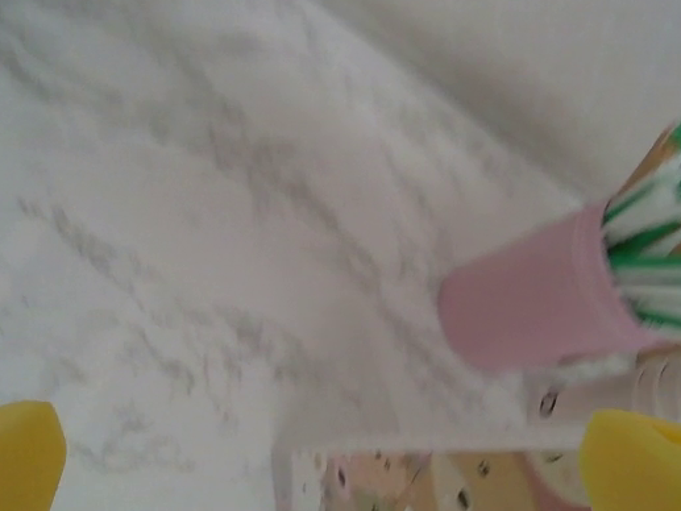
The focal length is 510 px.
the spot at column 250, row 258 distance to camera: 381 millimeters
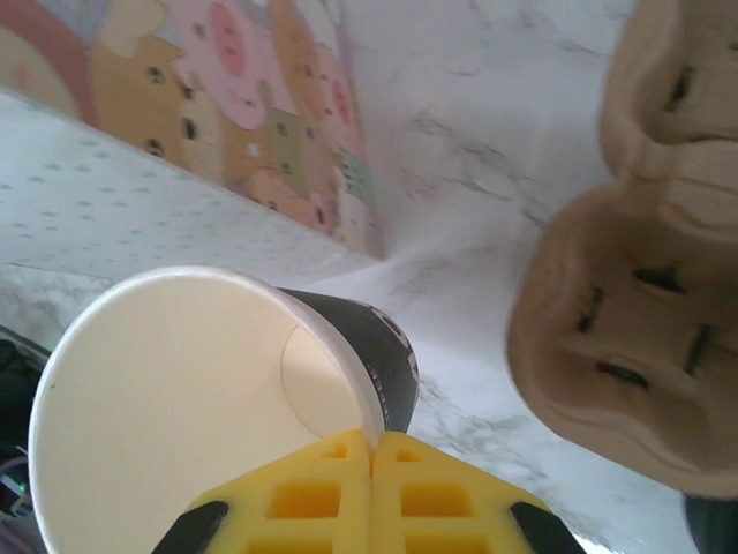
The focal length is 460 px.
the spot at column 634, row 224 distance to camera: 184 millimeters
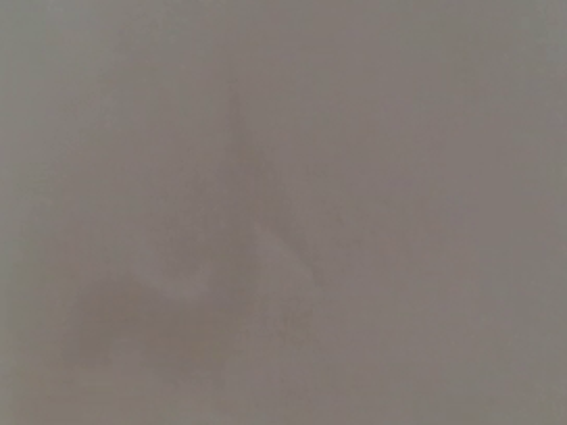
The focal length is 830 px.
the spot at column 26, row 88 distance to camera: 116 millimeters
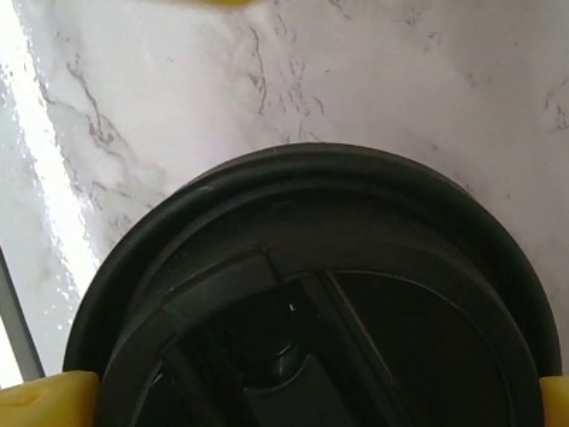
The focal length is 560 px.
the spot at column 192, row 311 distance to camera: 77 millimeters
